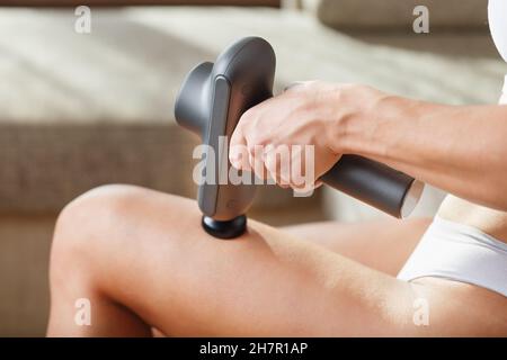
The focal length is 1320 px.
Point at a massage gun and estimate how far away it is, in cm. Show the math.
Position in the image: (224, 111)
Endpoints: (181, 89), (402, 217)
Size in pixels = √((402 - 181)² + (217 - 89)²) = 255 px
True size ≈ 21.0 cm
Distance = focal length × true size / size in pixels = 1320 × 21.0 / 255 = 108.7 cm
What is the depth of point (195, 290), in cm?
113.7
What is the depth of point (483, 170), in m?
1.013
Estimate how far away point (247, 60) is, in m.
1.077
